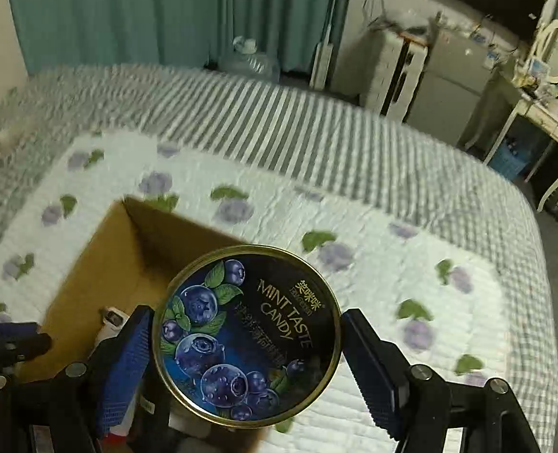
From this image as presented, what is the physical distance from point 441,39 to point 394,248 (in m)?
1.462

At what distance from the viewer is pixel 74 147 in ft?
1.394

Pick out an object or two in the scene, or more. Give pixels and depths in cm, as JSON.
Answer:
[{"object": "cardboard box", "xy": [91, 274], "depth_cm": 21.5}]

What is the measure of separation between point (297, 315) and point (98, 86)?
2.342 feet

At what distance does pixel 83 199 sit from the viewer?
365 mm

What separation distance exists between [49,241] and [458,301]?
56.7 cm

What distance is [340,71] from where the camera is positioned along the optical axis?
5.325 ft

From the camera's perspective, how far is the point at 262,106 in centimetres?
52.1

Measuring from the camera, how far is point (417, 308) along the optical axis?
32.4 cm

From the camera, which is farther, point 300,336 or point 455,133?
point 455,133

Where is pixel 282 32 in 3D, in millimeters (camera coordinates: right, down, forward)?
(54, -1217, 1564)

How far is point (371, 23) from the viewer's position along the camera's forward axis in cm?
131.6

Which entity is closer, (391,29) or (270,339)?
(270,339)

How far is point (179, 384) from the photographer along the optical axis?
94 millimetres

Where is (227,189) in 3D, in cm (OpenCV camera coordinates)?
(-7.1, -5.1, 40.0)

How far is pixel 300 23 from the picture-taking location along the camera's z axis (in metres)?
1.477

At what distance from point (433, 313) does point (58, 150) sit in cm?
65.8

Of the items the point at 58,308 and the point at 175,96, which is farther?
the point at 175,96
